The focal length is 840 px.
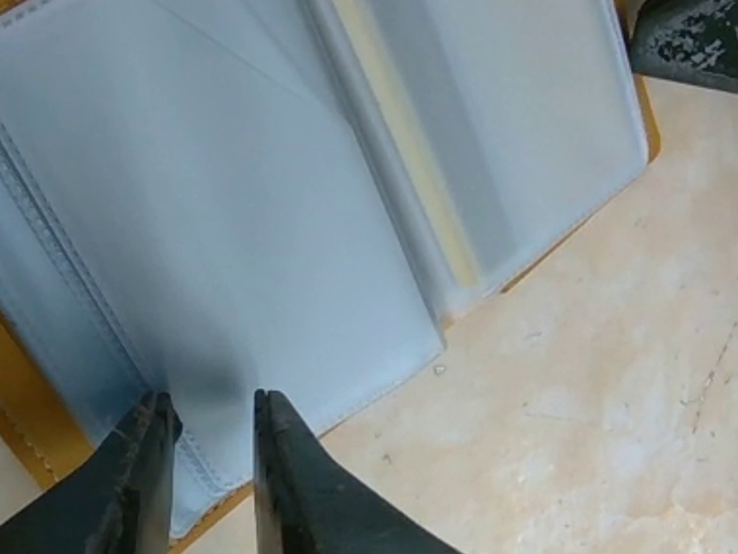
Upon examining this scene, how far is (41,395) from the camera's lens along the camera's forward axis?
13.6cm

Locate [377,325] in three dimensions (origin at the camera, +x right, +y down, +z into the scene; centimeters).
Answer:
(0.1, 1.0, 16.8)

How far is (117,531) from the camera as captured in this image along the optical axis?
0.298 ft

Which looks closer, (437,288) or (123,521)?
(123,521)

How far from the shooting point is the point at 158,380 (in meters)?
0.145

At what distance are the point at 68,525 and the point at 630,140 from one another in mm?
154

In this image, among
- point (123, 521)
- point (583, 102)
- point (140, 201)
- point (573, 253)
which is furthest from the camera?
point (573, 253)

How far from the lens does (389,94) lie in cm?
16.0

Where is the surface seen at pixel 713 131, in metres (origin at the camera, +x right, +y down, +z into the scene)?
(0.084, -0.036, 0.229)

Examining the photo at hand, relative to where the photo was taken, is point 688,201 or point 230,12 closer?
point 230,12

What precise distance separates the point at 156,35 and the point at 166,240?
0.033 metres

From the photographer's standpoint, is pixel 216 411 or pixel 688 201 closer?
pixel 216 411

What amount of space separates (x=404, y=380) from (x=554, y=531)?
75 millimetres

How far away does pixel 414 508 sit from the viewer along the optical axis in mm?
195

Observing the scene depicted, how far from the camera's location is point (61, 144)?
128 mm

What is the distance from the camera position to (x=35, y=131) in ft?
0.411

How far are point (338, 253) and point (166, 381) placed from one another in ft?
0.132

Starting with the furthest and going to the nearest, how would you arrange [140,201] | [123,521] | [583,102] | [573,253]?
[573,253], [583,102], [140,201], [123,521]

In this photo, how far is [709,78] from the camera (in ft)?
0.623

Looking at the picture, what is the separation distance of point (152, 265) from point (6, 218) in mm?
26

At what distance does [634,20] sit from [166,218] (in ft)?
0.391

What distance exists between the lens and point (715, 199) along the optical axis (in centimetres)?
23.4

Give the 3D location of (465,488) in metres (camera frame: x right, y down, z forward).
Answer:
(0.022, 0.050, 0.203)
